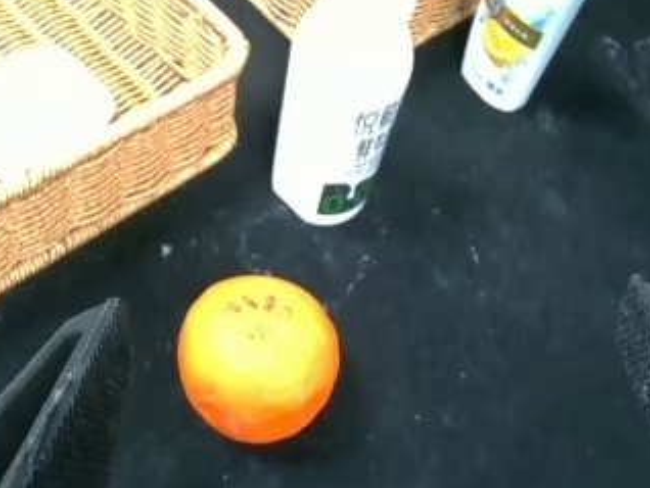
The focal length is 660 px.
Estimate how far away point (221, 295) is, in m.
0.280
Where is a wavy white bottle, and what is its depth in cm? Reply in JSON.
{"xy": [354, 47], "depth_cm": 29.1}
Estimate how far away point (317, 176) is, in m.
0.350
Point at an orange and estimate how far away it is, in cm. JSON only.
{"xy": [258, 337], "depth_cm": 27.0}
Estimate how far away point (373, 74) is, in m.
0.298
